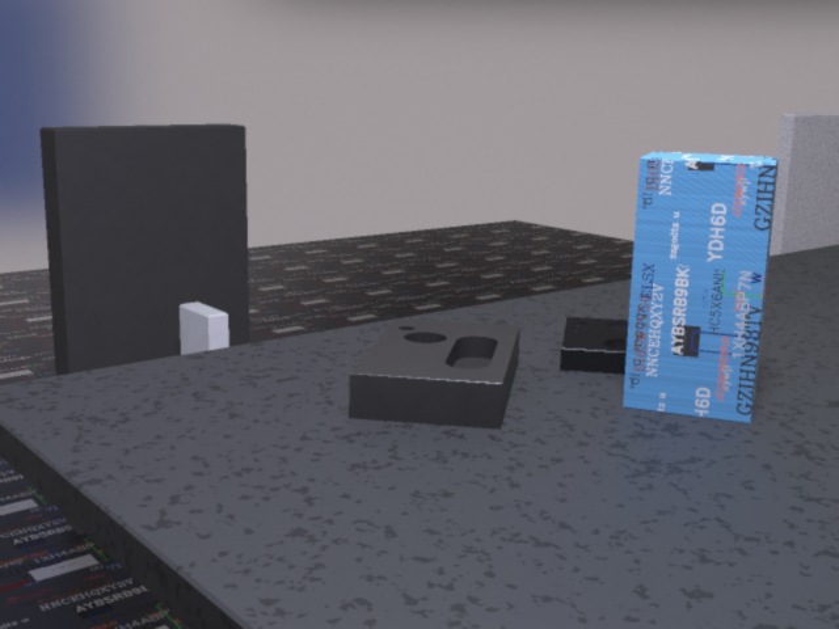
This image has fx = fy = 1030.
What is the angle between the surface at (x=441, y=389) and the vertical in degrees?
Approx. 0 deg
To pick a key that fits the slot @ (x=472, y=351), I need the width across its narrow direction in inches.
Approx. 1.4 inches
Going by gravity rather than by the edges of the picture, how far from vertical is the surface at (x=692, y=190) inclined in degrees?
Approx. 0 deg
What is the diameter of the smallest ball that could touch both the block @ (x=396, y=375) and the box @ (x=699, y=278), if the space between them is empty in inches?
Approx. 3.5 inches
